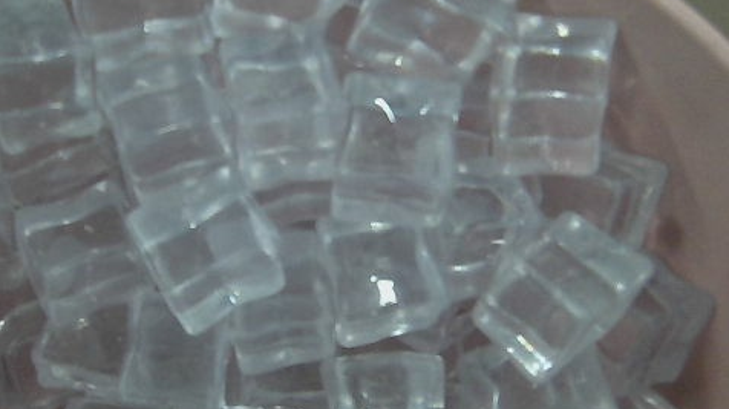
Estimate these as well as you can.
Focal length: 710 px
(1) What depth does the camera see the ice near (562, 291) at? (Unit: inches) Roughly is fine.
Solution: 5 inches
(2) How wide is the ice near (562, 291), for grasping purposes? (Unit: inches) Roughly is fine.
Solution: 1 inch
